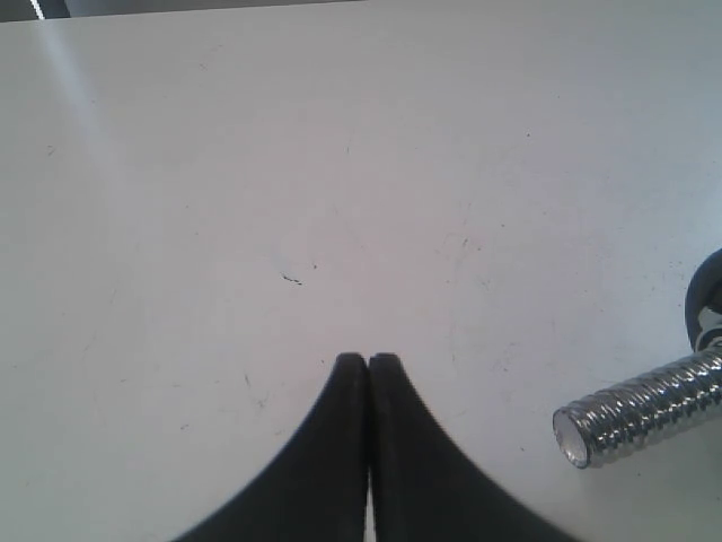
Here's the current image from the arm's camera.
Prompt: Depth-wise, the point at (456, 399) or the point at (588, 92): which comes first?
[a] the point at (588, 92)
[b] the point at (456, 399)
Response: b

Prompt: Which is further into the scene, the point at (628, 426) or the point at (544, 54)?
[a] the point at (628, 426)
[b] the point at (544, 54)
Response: b

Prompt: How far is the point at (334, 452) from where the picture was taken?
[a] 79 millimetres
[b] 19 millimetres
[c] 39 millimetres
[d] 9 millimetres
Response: a

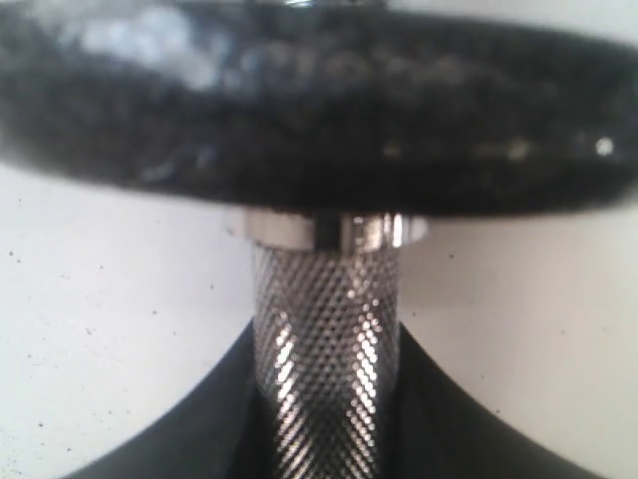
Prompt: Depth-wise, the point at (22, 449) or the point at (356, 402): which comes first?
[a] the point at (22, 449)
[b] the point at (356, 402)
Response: b

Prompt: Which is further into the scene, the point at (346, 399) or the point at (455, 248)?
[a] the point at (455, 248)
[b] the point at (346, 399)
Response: a

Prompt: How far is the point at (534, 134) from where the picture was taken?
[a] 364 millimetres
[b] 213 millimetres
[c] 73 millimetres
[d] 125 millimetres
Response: d

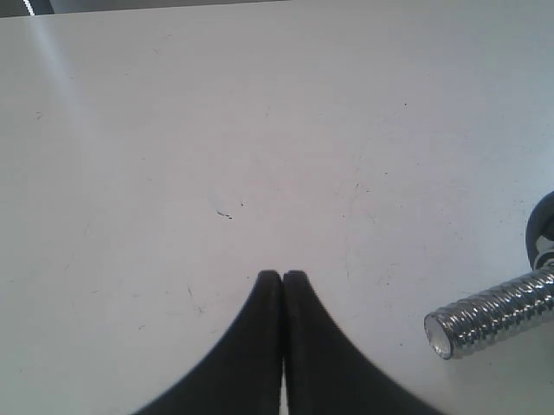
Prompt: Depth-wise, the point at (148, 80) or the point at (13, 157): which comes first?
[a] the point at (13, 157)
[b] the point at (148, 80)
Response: a

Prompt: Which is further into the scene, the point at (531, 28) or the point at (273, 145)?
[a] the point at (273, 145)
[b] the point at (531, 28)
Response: b

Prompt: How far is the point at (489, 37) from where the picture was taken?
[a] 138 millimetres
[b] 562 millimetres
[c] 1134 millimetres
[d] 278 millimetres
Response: b

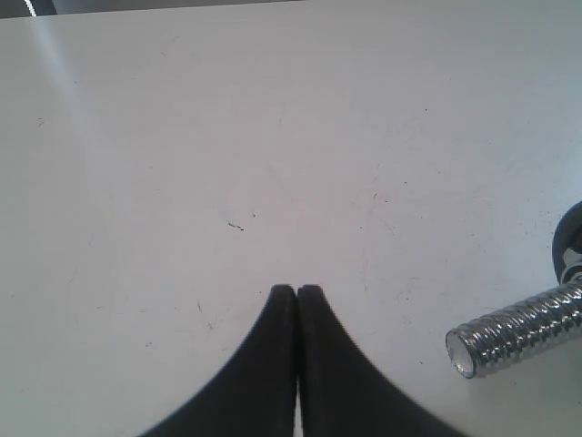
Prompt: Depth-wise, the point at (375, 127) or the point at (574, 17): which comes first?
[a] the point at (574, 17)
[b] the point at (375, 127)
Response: b

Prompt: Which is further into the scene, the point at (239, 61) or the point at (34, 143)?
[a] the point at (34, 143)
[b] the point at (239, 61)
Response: b

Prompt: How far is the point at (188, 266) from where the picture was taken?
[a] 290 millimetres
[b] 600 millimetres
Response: a

